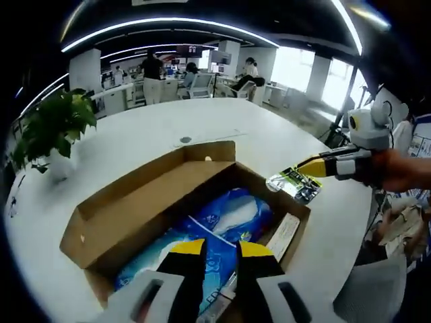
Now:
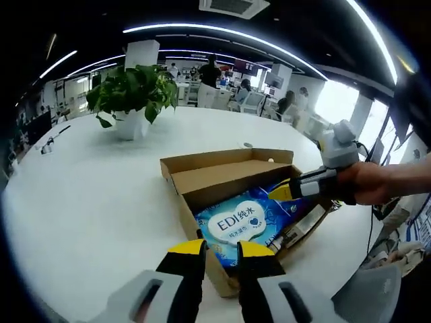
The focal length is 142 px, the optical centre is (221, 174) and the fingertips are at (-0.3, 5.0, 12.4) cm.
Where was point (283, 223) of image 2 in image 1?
[231, 263]
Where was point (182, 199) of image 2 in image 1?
[85, 276]
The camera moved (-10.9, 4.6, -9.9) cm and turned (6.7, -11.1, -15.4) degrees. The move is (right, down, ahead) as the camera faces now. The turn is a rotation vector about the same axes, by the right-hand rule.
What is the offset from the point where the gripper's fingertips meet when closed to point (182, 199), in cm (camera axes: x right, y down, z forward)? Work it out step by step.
Same point in image 1: (85, 276)
Lens distortion: too large to triangulate
Estimated depth ≈ 18.9 cm
Right of the camera ≈ -5.4 cm
Down from the camera ≈ 3.4 cm
Offset = (right, down, depth) - fingertips = (-5.4, 3.4, 18.9) - (-0.3, 5.0, 12.4) = (-5.1, -1.6, 6.5) cm
Between the fingers? no
